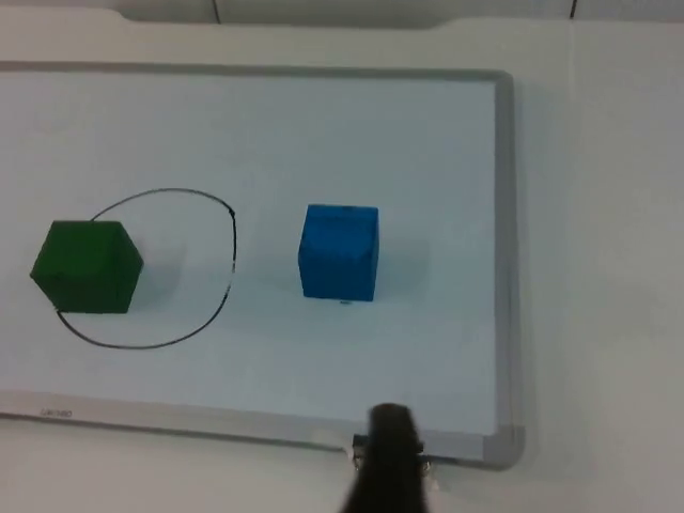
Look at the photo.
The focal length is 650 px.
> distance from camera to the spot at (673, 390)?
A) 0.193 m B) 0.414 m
B
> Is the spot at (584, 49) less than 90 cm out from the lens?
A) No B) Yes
B
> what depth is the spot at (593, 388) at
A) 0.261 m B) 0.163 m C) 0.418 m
C
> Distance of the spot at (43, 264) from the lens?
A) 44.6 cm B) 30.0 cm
A
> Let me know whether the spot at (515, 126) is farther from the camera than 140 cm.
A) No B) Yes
A
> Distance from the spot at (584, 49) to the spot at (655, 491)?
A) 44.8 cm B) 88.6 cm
A
